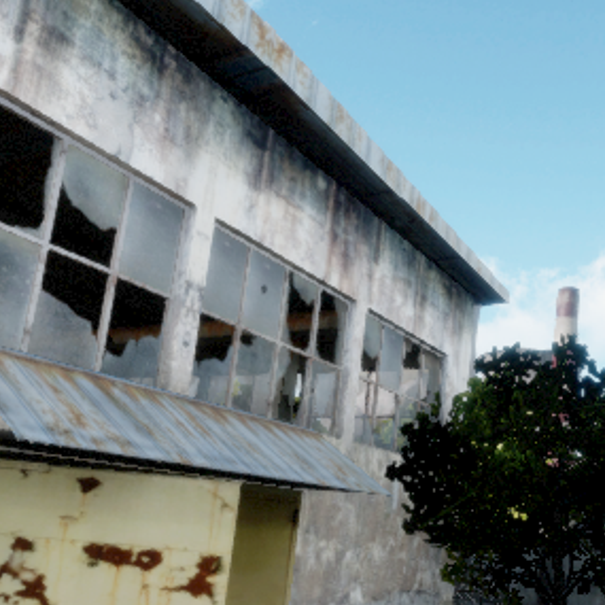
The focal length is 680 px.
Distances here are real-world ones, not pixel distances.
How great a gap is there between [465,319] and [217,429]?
9804 millimetres

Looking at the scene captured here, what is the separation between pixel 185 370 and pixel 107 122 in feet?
10.4

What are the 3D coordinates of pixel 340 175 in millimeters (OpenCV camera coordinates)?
(782, -2214, 12681)

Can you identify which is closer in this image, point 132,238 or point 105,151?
point 105,151

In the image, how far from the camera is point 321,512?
11407 millimetres

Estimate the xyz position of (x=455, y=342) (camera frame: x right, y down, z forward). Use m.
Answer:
(3.80, 1.05, 16.25)

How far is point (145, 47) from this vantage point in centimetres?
944

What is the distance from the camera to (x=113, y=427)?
6.92 m

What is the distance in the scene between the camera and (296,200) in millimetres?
11653

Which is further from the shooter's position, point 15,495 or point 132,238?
point 132,238

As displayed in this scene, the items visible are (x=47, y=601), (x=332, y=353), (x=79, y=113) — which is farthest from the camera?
(x=332, y=353)

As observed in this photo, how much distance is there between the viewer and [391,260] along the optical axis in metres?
14.0

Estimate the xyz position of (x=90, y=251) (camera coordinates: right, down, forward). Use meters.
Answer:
(-5.23, -1.13, 18.57)

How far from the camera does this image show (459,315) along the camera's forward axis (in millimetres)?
16562

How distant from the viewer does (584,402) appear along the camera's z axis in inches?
470

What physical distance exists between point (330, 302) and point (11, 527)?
534 inches

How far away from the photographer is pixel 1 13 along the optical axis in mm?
7950

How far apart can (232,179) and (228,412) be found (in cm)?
342

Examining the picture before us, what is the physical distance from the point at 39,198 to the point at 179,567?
11421 mm

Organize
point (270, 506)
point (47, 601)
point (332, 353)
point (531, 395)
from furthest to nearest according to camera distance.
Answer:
point (332, 353), point (531, 395), point (270, 506), point (47, 601)

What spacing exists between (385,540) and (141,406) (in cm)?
704

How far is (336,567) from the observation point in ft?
38.1

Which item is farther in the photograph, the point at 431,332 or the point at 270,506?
the point at 431,332
